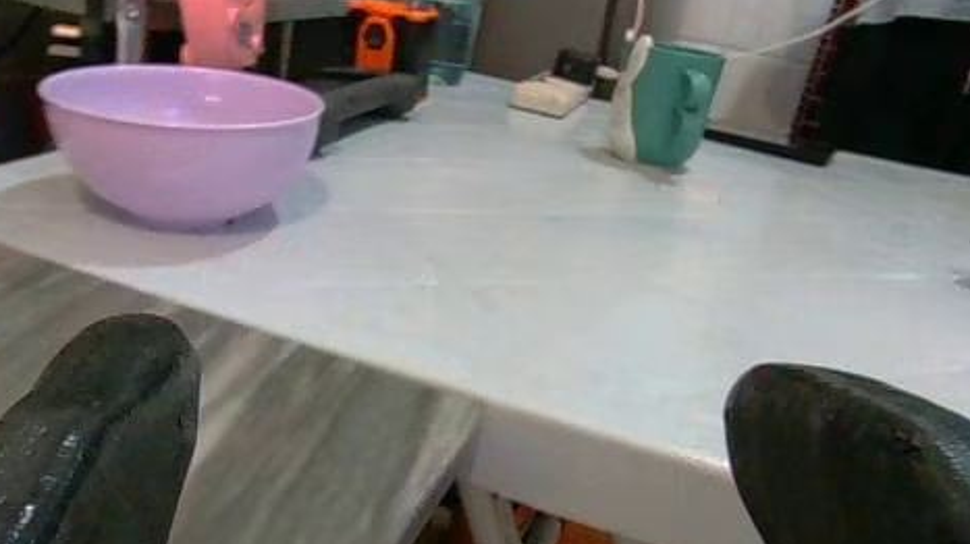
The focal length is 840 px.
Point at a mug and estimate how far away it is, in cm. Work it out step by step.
Location: (676, 86)
Edge pixels: (651, 162), (686, 49)
Apparent span = sqrt((686 - 651)**2 + (162 - 49)**2) = 118 px
True span ~ 9.3 cm
Distance = focal length * true span / apparent span = 840 * 9.3 / 118 = 66.2 cm
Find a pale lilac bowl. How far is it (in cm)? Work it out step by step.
Location: (231, 156)
Edge pixels: (59, 145), (312, 145)
Apparent span = 312 - 59 = 253 px
True span ~ 12.7 cm
Distance = focal length * true span / apparent span = 840 * 12.7 / 253 = 42.2 cm
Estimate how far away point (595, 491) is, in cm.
32.1
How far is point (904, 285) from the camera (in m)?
0.522
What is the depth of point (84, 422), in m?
0.071
